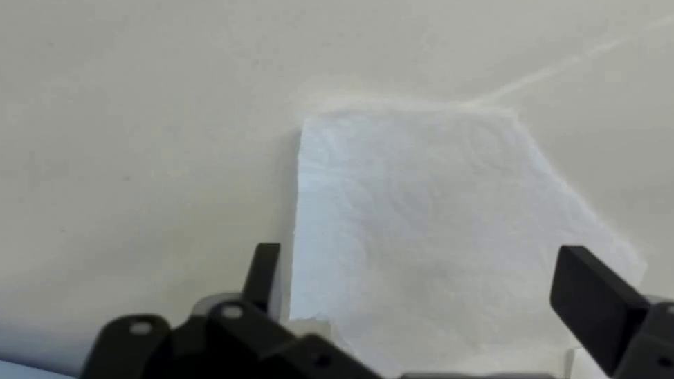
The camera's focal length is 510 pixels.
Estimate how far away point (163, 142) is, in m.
0.202
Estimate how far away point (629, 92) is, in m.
0.205
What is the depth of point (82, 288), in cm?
23.7
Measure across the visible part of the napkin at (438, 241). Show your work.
Physical size ≈ 16.1 cm
Edges: (293, 241), (627, 241)
Apparent size = 627 - 293 = 334 px
